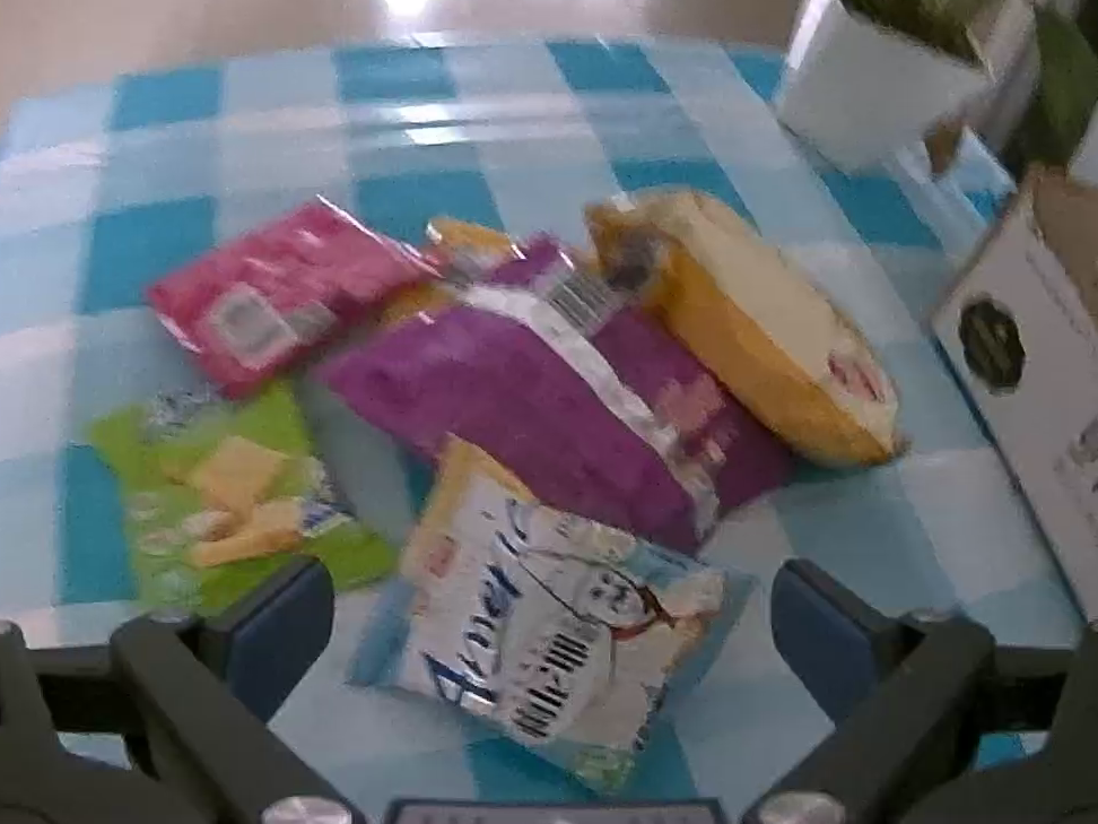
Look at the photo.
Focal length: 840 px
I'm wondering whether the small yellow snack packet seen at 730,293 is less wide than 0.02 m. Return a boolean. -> false
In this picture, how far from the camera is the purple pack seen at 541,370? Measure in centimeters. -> approximately 23.0 cm
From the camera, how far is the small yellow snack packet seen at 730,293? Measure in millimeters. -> approximately 242 mm
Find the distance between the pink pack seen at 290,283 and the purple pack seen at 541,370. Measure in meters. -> approximately 0.094 m
